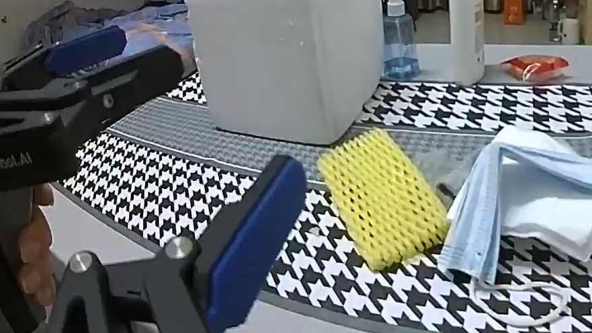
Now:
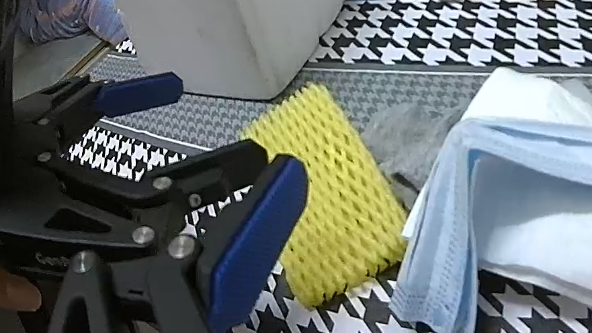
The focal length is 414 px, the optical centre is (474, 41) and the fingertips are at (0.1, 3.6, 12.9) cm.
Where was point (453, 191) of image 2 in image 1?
[487, 178]
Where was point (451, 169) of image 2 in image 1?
[485, 166]
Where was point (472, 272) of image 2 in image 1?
[497, 232]
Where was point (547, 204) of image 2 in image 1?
[544, 191]
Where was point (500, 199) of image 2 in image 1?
[515, 188]
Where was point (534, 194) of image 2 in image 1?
[536, 185]
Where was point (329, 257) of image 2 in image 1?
[392, 233]
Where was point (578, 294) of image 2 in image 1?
[562, 244]
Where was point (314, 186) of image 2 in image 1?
[379, 191]
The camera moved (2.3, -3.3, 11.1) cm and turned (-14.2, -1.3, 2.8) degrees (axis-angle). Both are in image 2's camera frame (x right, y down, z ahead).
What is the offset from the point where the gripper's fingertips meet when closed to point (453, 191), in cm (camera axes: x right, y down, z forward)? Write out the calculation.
Match in image 1: (487, 178)
Lens distortion: small
Corrected for the turn = (487, 178) rotated by (14.2, 1.3, -2.8) degrees = (500, 70)
Shift in y = 70 - 191 = -121 px
Pixels from centre = 70 - 41 = 29 px
Depth = (focal length · move down - pixels from centre · move ahead) / shift = (414 · (-3.3) - 29 · 11.1) / (-121) = (-1366.2 - 321.9) / (-121) = -1688.1 / (-121) = 14.0 cm
Right of the camera ≈ -0.8 cm
Down from the camera ≈ 5.3 cm
From the fingertips = (right, down, depth) - fingertips = (-0.8, 5.3, 14.0) - (0.1, 3.6, 12.9) = (-0.9, 1.7, 1.1) cm
Would the fingertips close on that exact spot? no
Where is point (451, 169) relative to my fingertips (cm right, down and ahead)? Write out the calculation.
Match in image 1: (485, 166)
Lens distortion: small
Corrected for the turn = (485, 166) rotated by (14.2, 1.3, -2.8) degrees = (497, 59)
Shift in y = 59 - 169 = -110 px
Pixels from centre = 59 - 41 = 18 px
Depth = (focal length · move down - pixels from centre · move ahead) / shift = (414 · (-3.3) - 18 · 11.1) / (-110) = (-1366.2 - 199.8) / (-110) = -1566 / (-110) = 14.2 cm
Right of the camera ≈ -0.8 cm
Down from the camera ≈ 4.6 cm
From the fingertips = (right, down, depth) - fingertips = (-0.8, 4.6, 14.2) - (0.1, 3.6, 12.9) = (-0.9, 1.0, 1.3) cm
Would the fingertips close on that exact spot? maybe
